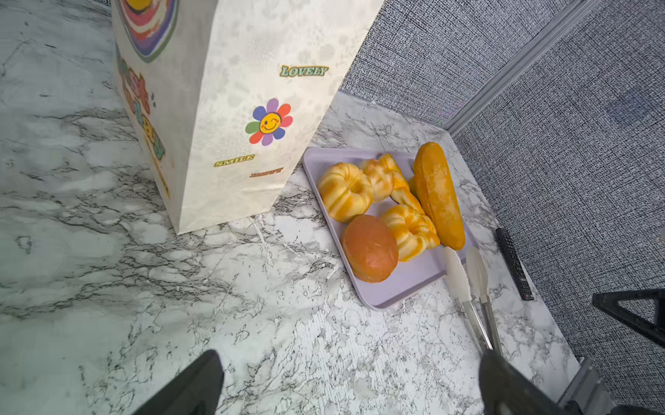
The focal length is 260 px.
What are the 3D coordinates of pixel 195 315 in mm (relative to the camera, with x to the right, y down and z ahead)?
(-129, 96, 250)

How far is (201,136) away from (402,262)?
1.153 ft

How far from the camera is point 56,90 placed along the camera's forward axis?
0.291 meters

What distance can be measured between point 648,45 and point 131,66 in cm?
95.1

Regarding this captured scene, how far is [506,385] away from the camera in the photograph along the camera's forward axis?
0.073 m

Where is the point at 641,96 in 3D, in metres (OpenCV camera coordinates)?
(0.694, -0.235, 0.552)

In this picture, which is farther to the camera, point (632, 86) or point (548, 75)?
point (548, 75)

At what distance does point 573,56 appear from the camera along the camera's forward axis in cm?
64.9

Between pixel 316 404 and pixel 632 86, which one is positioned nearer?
pixel 316 404

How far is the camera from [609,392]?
581 millimetres

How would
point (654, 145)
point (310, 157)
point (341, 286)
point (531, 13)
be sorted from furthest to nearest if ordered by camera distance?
point (531, 13) → point (654, 145) → point (310, 157) → point (341, 286)

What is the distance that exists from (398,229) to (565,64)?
68.9 centimetres

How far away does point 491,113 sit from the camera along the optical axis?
81.3cm

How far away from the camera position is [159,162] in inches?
10.01

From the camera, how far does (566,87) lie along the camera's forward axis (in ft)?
2.167

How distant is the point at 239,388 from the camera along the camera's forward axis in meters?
0.239

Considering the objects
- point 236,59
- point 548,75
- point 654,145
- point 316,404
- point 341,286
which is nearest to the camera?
point 236,59

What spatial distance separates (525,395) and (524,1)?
0.819 metres

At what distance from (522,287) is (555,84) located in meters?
0.521

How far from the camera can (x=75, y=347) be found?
203mm

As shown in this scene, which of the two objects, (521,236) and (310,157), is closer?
(310,157)

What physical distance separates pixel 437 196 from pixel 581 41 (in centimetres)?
59.3

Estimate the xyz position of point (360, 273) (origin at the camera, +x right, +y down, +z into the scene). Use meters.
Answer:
(0.039, 0.084, 0.348)
